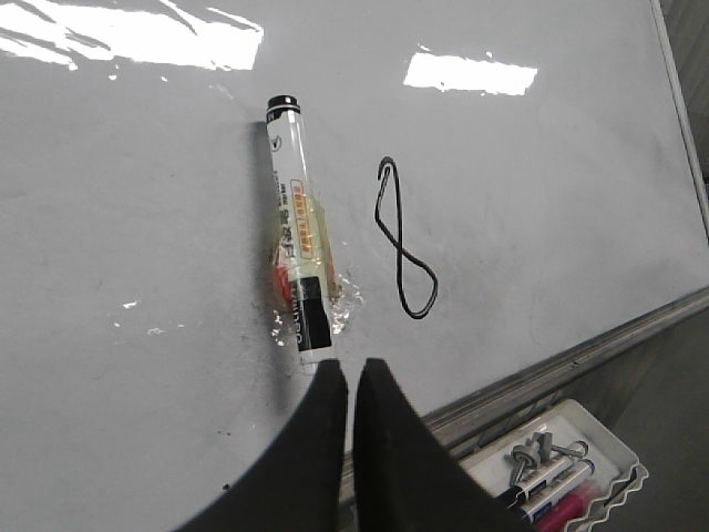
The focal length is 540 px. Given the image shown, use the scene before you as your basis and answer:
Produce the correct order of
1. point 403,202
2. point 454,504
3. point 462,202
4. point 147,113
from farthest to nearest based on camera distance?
point 462,202, point 403,202, point 147,113, point 454,504

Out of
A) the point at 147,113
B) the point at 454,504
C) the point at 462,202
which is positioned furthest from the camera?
the point at 462,202

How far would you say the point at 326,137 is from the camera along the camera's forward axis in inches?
10.48

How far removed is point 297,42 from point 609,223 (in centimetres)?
31.1

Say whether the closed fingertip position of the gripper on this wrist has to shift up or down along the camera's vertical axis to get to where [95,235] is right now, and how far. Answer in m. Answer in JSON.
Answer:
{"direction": "up", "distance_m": 0.036}

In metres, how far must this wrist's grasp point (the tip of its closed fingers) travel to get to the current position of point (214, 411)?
0.112

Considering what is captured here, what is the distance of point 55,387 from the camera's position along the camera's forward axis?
0.179m

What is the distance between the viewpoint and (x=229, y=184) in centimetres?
22.9

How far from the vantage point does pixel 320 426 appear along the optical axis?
85mm

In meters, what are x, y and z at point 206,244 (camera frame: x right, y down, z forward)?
(-0.059, 0.000, 0.218)

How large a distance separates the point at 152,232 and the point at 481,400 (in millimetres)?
200

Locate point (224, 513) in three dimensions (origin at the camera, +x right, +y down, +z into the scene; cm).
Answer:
(-1.5, 3.1, 6.3)

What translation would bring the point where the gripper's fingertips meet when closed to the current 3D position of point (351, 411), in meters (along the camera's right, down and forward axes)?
(-0.001, 0.042, 0.129)

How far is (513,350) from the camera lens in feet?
1.098

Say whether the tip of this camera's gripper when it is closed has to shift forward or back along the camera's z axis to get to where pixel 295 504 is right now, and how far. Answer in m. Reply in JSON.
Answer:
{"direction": "back", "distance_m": 0.051}

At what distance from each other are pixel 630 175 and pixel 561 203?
0.443 ft

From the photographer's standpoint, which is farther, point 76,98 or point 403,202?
point 403,202

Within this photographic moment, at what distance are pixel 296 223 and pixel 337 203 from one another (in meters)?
0.045

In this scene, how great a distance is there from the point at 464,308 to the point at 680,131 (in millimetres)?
423

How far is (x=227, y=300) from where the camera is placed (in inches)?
8.65

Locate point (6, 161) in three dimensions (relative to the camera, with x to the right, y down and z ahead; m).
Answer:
(-0.114, -0.027, 0.179)

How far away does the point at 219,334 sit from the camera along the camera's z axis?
0.215m

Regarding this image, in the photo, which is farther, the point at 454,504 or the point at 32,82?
the point at 32,82

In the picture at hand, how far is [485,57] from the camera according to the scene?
0.368 m

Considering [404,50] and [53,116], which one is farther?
[404,50]

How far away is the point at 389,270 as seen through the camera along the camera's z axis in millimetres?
280

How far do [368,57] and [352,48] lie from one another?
0.035 feet
